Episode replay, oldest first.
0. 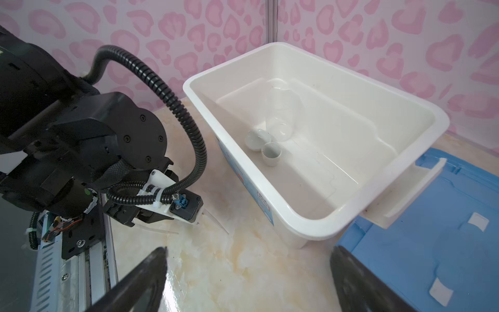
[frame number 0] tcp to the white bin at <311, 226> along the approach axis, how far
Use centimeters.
4cm.

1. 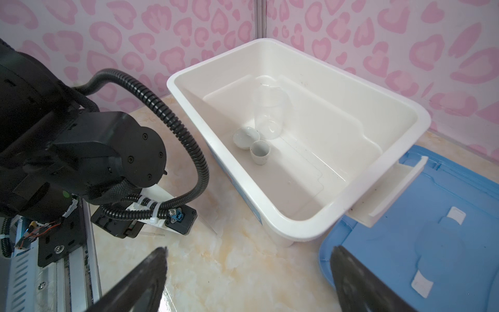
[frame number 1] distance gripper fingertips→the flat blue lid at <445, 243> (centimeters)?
37cm.

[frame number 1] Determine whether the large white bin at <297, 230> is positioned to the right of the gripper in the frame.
Yes.

